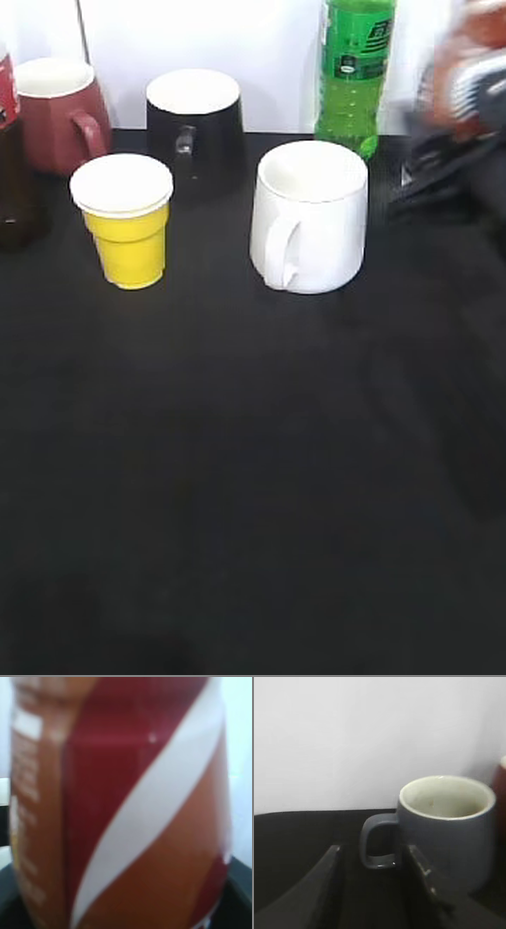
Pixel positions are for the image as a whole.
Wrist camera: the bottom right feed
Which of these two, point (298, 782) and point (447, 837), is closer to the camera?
point (447, 837)

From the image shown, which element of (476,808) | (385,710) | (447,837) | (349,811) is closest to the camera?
(447,837)

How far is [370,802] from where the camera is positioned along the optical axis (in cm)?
37.6

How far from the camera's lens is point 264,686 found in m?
0.300

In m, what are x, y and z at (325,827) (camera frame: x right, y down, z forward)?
(-0.072, 0.033, 0.338)

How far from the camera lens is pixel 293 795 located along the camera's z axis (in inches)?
14.58

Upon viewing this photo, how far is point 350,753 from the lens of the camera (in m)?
0.340

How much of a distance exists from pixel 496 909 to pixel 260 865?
234 millimetres

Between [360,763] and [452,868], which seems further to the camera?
[360,763]

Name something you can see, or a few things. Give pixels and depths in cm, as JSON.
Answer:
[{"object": "gray cup", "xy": [446, 829], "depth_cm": 19.3}]

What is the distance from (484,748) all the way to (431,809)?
0.139 m

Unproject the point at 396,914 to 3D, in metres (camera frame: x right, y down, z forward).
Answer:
(0.013, 0.093, 0.220)

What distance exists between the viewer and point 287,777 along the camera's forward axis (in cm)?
35.7

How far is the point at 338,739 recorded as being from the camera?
1.084 ft

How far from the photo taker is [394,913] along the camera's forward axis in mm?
221

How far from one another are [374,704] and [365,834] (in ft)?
0.558

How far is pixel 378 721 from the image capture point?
0.319 meters

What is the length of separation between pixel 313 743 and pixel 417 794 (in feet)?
0.548
